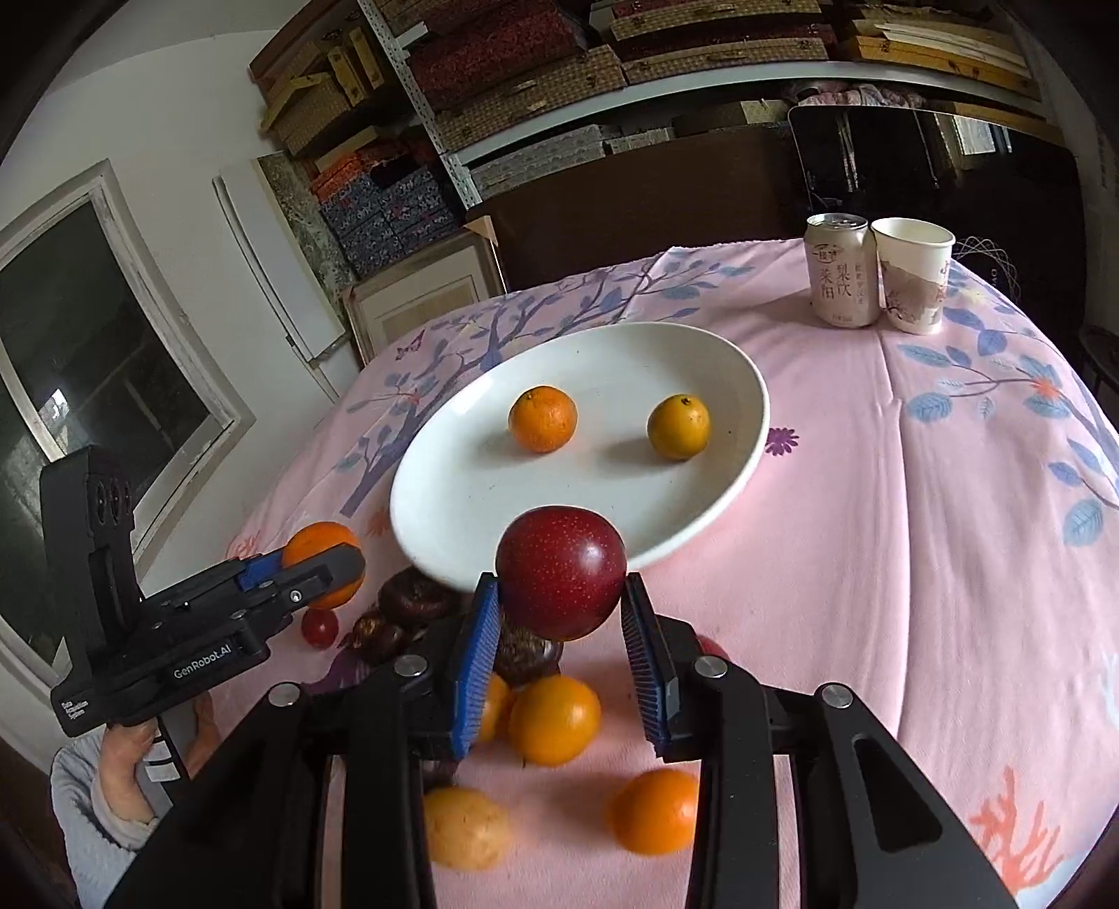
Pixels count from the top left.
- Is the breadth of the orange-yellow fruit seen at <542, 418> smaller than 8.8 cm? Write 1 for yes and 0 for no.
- 1
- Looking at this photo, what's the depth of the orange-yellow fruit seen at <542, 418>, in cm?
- It's roughly 28.0 cm from the lens.
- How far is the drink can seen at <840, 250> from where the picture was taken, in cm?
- Roughly 24.6 cm.
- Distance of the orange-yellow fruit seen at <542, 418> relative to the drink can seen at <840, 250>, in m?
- Somewhere around 0.266 m.
